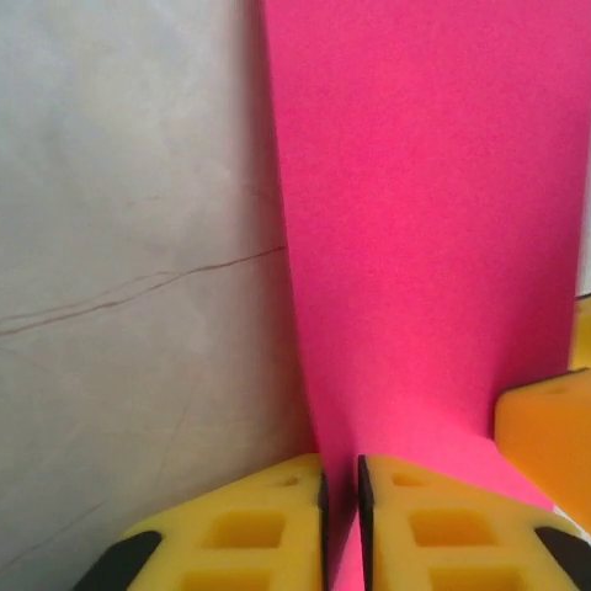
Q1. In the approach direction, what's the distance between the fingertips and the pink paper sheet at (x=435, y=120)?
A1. 0.029 metres

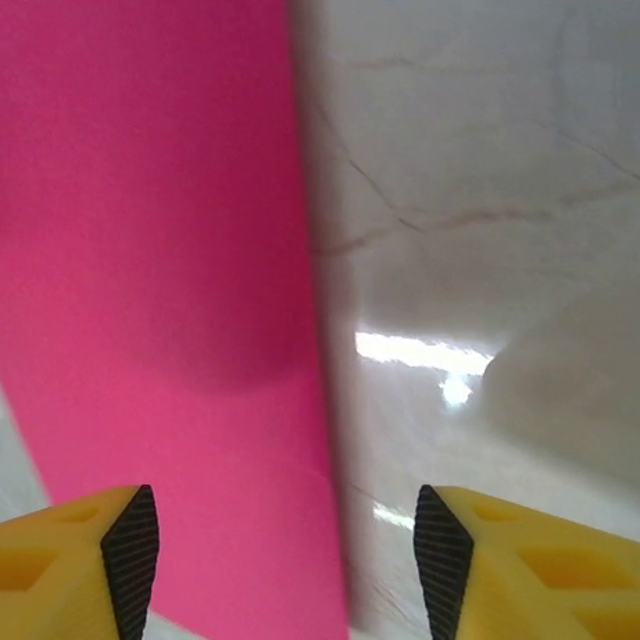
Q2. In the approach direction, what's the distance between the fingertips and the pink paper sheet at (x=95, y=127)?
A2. 0.063 metres

